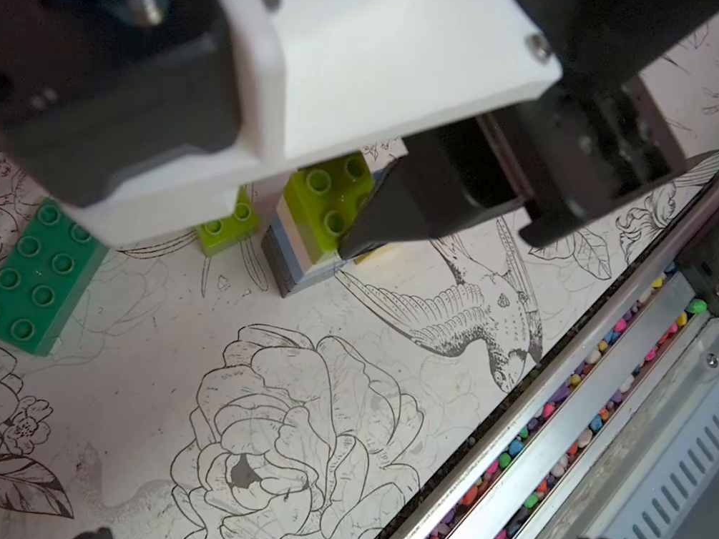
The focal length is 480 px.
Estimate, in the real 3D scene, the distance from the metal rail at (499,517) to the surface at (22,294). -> About 27 centimeters, straight-line.
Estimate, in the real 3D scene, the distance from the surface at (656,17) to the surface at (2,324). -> About 25 centimeters, straight-line.
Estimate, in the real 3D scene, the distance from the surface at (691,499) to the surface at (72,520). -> About 37 centimeters, straight-line.
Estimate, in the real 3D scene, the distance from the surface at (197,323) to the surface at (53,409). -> About 8 centimeters, straight-line.
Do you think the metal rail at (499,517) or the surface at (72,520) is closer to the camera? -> That's the surface at (72,520).
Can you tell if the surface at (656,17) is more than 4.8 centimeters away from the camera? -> Yes.
